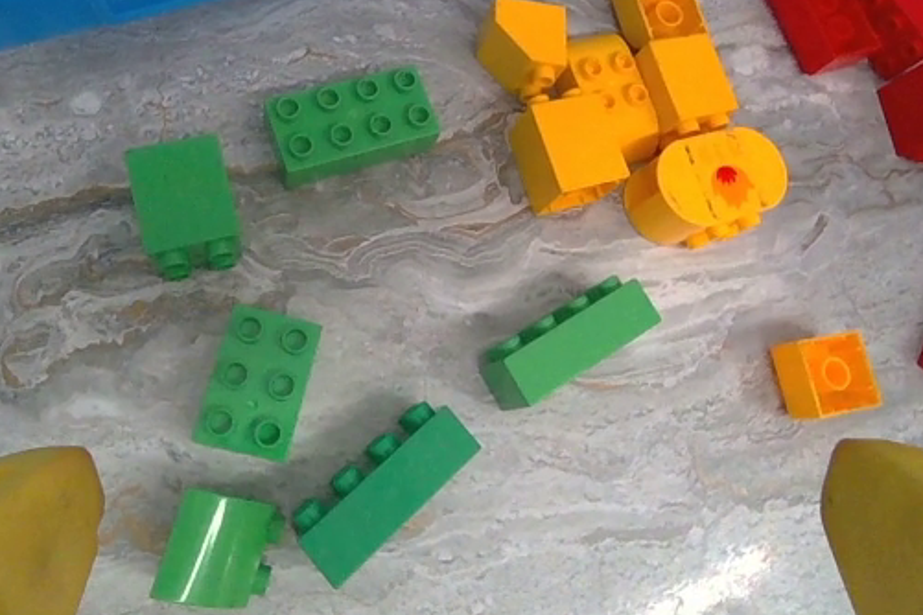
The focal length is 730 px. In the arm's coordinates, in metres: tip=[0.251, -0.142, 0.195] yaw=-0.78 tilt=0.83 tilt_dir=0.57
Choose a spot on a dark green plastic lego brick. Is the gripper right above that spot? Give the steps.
Dark green plastic lego brick: pixel (341, 533)
Going straight down, the gripper lands at: (348, 483)
Offset right in the picture ≈ -0.002 m
Offset up in the picture ≈ -0.015 m
Picture right, in the arm's axes = (cos(yaw), sin(yaw)) = (cos(-0.78), sin(-0.78)) = (0.711, -0.703)
Picture up, in the arm's axes = (-sin(yaw), cos(yaw)) = (0.703, 0.711)
Move = offset right * picture right + offset up * picture up = -0.002 * (0.711, -0.703) + (-0.015) * (0.703, 0.711) = (-0.012, -0.009) m
New position = tip + move = (0.251, -0.142) + (-0.012, -0.009) = (0.239, -0.151) m
Distance to move = sqrt((-0.012)^2 + (-0.009)^2) = 0.015 m
Lined up (within 0.02 m)? 0.015 < 0.02, so yes
